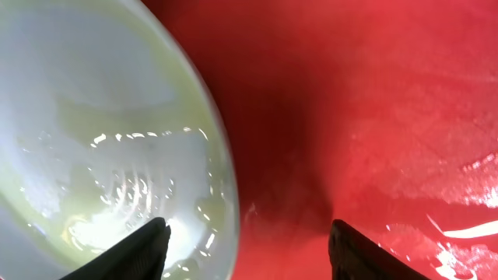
left-right and up-down from the gripper axis to the red tray at (373, 101)	Right: 0.04 metres, up: 0.05 metres
sideways and up-down end effector shift to the wet plate at (92, 117)	Left: 0.06 metres, up: 0.04 metres
end effector to the wet plate at (92, 117) axial	0.03 metres
